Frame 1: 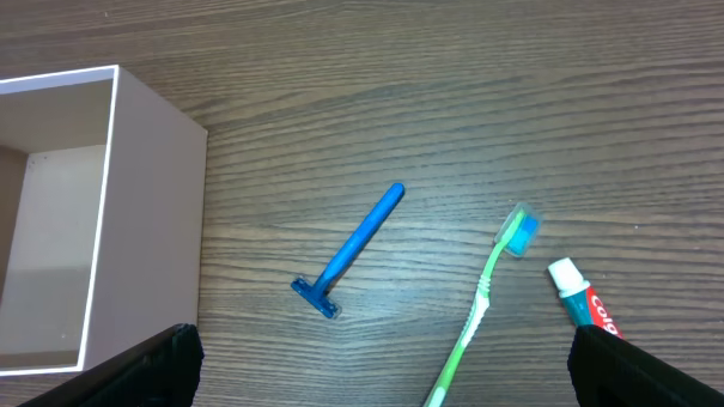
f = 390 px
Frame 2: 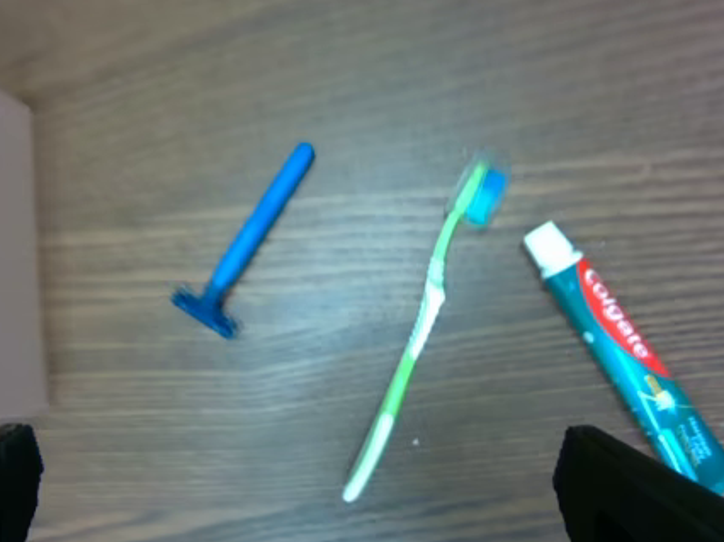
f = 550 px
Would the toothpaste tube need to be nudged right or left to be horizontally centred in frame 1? left
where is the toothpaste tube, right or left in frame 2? right
